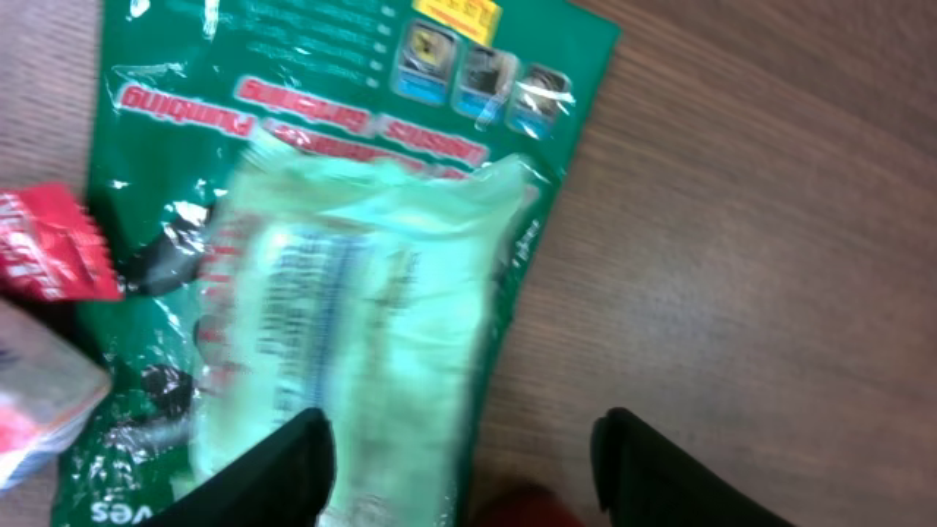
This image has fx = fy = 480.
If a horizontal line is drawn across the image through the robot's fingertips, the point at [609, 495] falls below it.
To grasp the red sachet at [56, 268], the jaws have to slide left.
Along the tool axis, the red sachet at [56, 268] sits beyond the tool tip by 4 cm.
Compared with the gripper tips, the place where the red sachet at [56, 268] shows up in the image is higher.
